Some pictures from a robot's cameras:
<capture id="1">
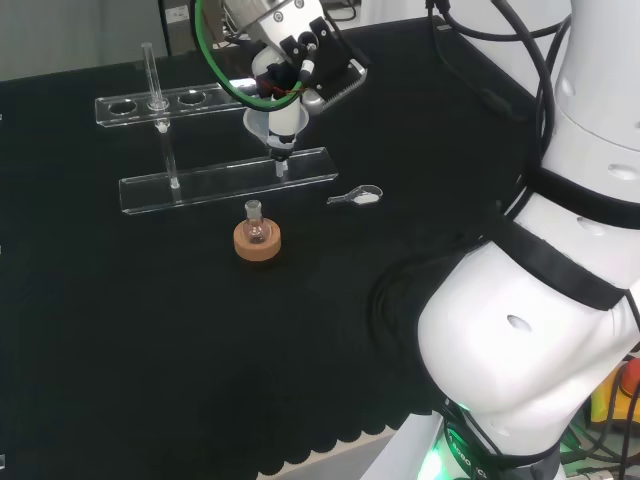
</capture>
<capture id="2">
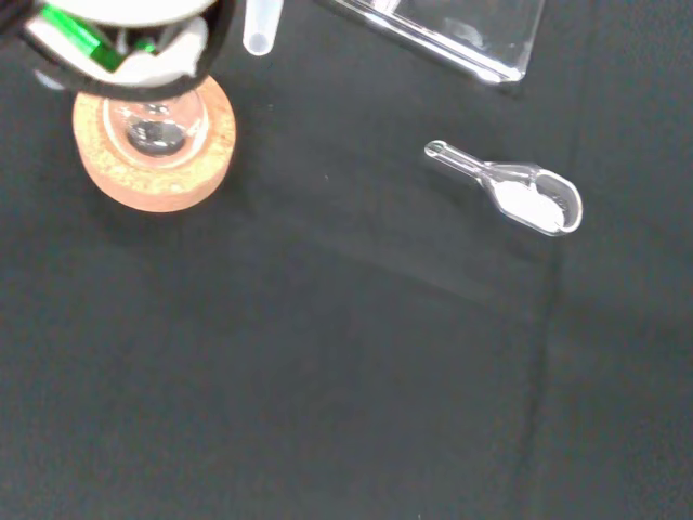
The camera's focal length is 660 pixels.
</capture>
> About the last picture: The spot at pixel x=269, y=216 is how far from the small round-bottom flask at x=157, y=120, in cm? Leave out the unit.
8.2
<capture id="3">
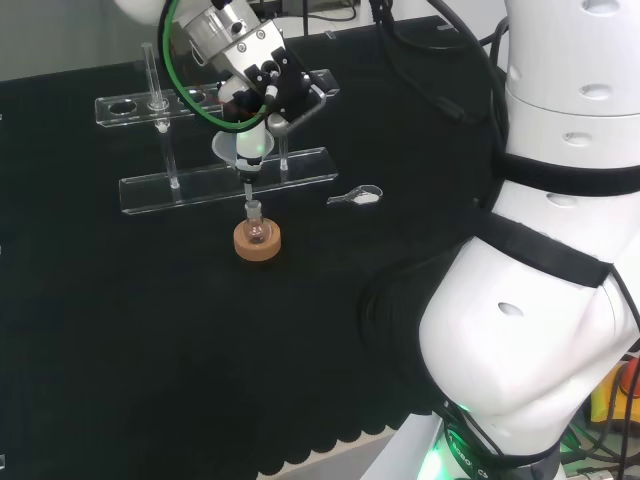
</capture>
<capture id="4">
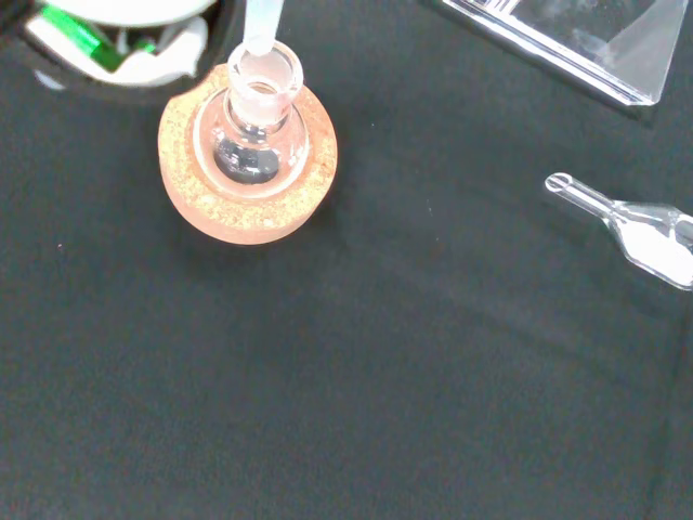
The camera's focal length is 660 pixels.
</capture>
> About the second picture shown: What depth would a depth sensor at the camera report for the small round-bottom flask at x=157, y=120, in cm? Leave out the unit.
32.5
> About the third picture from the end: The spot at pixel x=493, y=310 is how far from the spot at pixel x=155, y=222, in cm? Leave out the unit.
20.3
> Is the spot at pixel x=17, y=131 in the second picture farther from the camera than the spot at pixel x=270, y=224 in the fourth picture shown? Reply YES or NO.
YES
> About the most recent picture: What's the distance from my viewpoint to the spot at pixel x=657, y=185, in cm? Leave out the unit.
38.2
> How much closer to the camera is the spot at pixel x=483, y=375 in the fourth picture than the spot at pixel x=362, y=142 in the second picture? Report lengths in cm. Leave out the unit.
7.3
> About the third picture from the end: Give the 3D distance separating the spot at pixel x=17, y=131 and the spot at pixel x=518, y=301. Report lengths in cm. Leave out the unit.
29.7
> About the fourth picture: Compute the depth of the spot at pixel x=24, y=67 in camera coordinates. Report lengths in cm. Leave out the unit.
30.5
